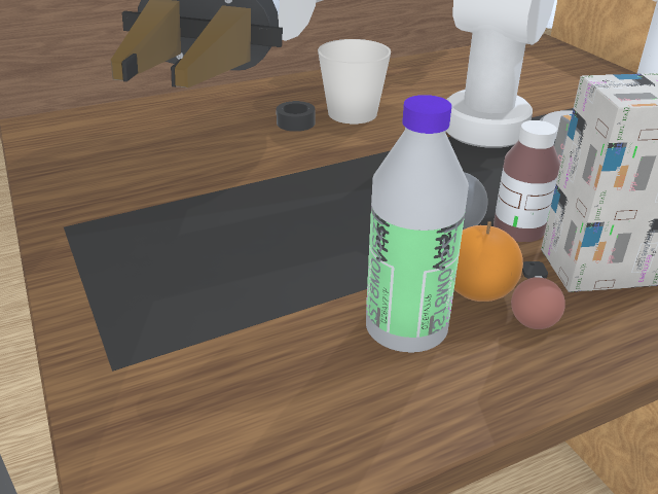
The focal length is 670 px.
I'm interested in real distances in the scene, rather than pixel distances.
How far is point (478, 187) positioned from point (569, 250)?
98 millimetres

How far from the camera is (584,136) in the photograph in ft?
1.675

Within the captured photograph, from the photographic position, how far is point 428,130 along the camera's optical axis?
412mm

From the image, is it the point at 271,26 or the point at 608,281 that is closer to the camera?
the point at 271,26

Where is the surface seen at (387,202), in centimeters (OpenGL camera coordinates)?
(3.8, 2.9, -43.3)

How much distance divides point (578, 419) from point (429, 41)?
35.18 inches

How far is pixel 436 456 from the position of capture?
16.51 inches

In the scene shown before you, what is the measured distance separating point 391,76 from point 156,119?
339 mm

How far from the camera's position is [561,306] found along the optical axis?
49.7cm

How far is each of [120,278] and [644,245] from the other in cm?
43.2

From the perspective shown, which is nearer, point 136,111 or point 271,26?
point 271,26

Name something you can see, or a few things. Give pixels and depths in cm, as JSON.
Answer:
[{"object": "ball", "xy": [538, 303], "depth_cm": 49.3}, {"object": "bottle", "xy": [528, 182], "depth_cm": 58.0}]

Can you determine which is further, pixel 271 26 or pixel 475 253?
pixel 475 253

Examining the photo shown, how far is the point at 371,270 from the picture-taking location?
479 millimetres

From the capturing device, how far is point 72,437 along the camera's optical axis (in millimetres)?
431

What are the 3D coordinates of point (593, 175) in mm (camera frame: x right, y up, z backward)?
(199, 54, -500)

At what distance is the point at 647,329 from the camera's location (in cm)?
51.7

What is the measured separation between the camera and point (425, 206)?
0.423 m
